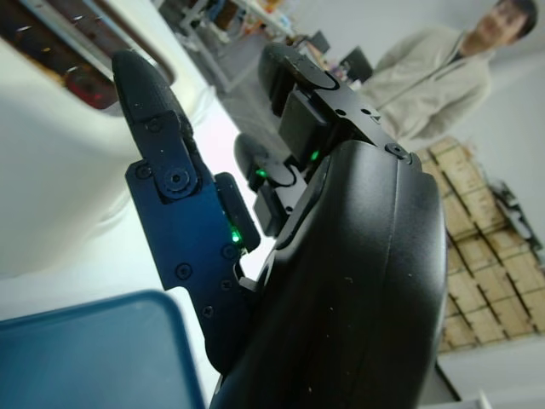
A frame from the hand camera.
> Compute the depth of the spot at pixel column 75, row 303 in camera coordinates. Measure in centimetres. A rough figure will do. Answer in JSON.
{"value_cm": 19}
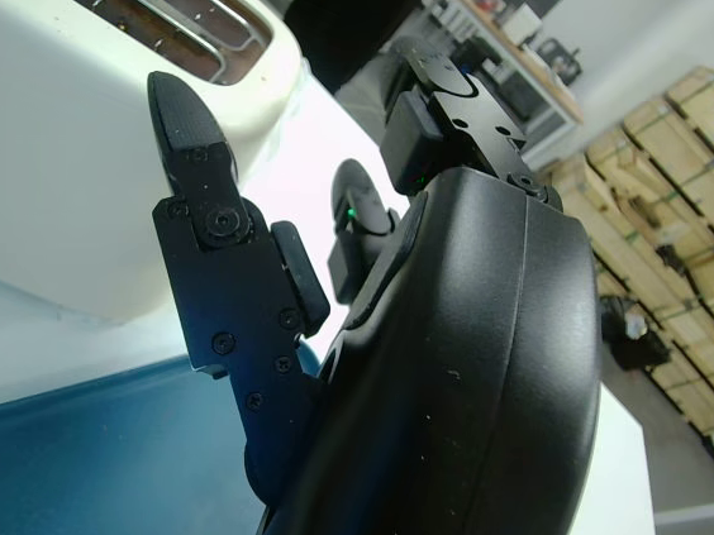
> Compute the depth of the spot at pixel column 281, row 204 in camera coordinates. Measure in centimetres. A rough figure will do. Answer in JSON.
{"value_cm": 36}
